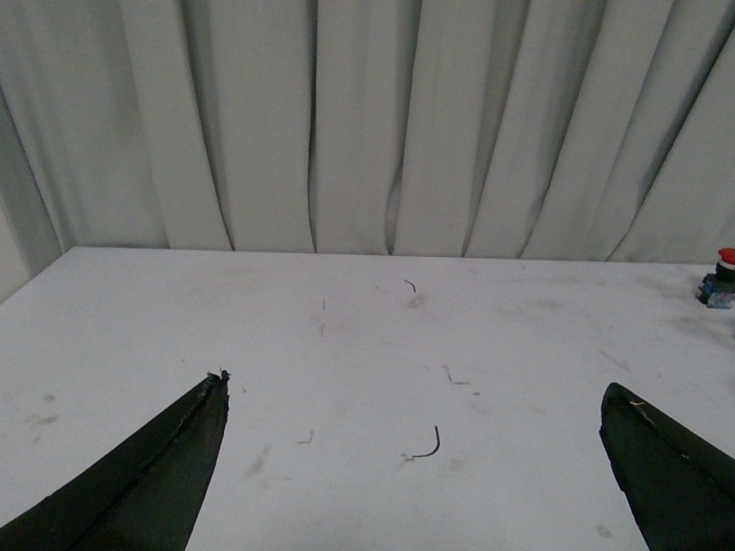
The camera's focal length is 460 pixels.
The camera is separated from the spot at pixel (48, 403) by 0.428 m.
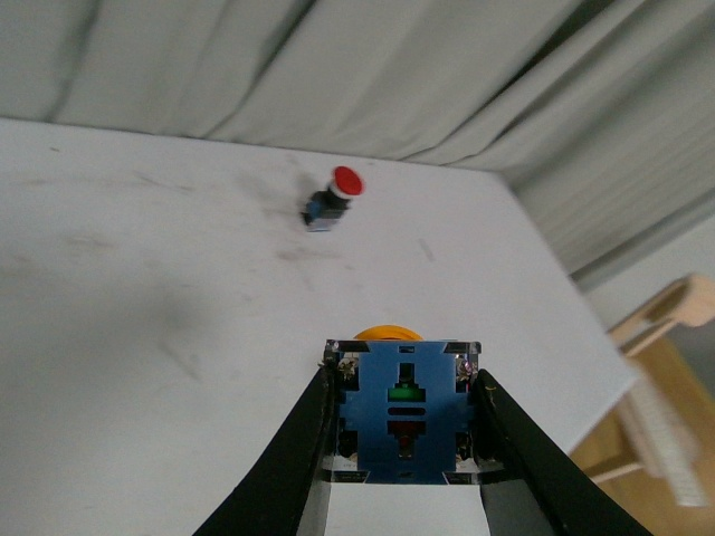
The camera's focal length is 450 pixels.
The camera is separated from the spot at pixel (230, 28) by 0.343 m.
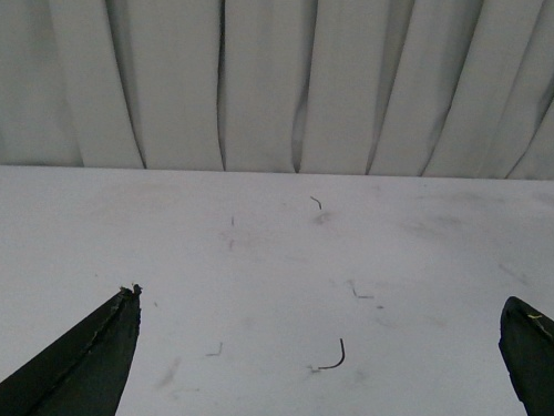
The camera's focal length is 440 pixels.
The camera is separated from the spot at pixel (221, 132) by 0.659 m.
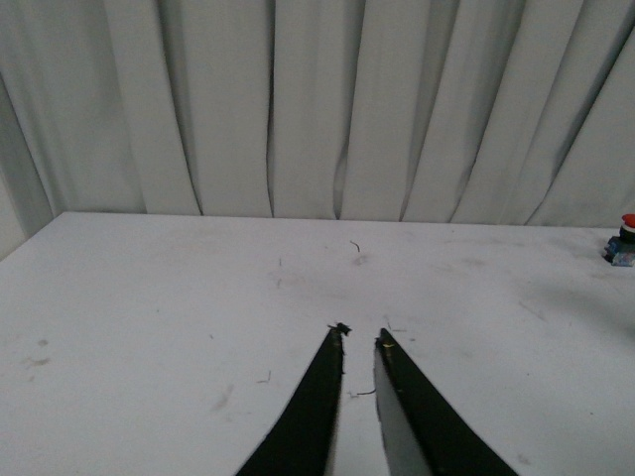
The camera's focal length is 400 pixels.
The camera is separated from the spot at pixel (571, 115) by 0.575 m.
